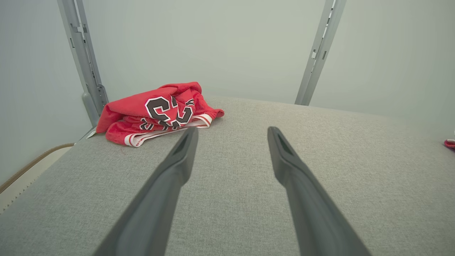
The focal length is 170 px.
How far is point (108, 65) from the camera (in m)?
0.812
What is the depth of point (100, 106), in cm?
86.4
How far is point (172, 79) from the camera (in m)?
0.833
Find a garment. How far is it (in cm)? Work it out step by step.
Pixel: (158, 112)
Opposite edges: (96, 131), (204, 101)
Apparent span = √((204 - 96)² + (131 - 101)²) = 112 px
Actual span ≈ 22.5 cm
Depth = focal length × actual span / apparent span = 170 × 22.5 / 112 = 34.2 cm
